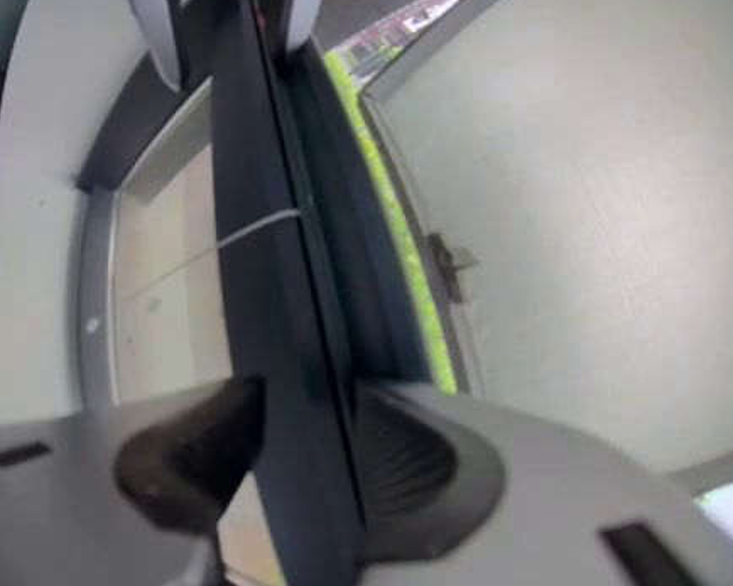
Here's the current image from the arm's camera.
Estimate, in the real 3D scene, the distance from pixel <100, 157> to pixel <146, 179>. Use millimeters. 142 millimeters.
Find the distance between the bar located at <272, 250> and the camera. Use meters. 0.129 meters.
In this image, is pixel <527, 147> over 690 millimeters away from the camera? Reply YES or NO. NO.
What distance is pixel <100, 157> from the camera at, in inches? 13.7 inches.
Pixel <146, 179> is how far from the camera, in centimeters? 48.3 centimeters.
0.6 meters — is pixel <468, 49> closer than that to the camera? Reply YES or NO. YES.
